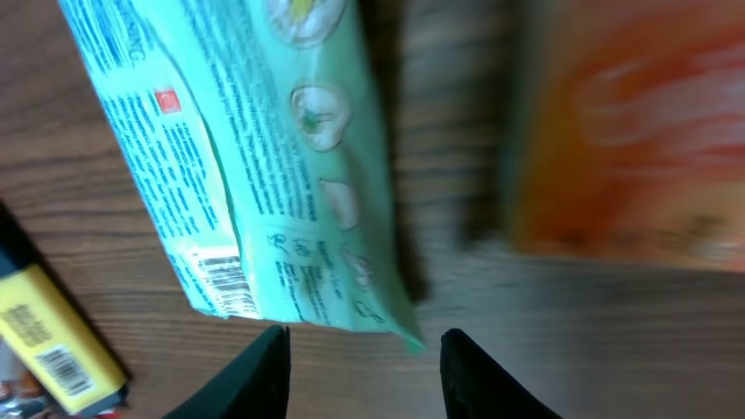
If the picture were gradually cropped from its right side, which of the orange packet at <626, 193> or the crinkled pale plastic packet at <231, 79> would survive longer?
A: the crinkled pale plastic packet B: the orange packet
A
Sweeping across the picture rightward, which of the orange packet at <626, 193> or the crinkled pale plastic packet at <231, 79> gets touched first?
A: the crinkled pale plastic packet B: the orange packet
A
